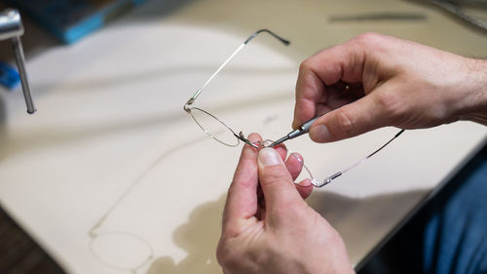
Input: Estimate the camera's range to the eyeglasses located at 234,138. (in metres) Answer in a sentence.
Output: The estimated depth of the eyeglasses located at 234,138 from the camera is 0.552m.
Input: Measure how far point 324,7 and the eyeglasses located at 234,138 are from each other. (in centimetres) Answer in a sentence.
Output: The distance of point 324,7 from the eyeglasses located at 234,138 is about 20.1cm.
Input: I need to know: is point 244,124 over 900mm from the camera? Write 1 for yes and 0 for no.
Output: 0
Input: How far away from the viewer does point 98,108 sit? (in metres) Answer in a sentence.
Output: Point 98,108 appears at a camera distance of 0.580m.
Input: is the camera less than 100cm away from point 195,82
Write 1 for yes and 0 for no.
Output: 1
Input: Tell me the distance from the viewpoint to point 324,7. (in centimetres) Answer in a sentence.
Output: In camera coordinates, point 324,7 has a depth of 67.6cm.
